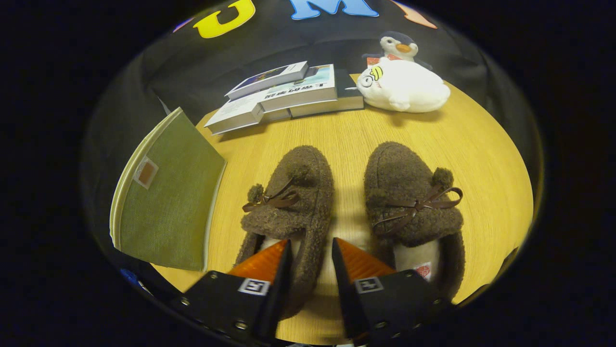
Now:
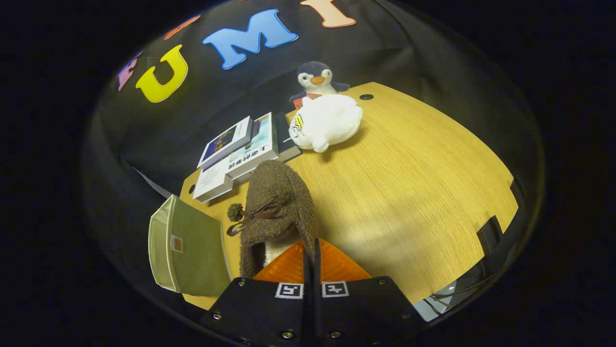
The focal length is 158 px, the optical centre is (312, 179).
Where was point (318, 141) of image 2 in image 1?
[398, 97]
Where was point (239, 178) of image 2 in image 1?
[272, 112]
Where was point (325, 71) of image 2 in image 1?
[413, 44]
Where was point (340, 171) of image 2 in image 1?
[415, 142]
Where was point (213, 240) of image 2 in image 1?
[204, 184]
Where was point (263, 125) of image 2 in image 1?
[321, 70]
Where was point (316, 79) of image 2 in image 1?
[403, 46]
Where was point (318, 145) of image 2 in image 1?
[399, 100]
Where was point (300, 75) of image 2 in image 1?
[384, 38]
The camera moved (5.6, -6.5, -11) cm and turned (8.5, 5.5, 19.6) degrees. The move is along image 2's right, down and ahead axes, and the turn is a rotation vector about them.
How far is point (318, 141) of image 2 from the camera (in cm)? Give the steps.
In image 1: (398, 97)
Lens distortion: too large to triangulate
Depth by eye ~ 34.8 cm
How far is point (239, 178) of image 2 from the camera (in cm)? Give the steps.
In image 1: (272, 112)
Lens distortion: too large to triangulate
Depth by eye ~ 43.0 cm
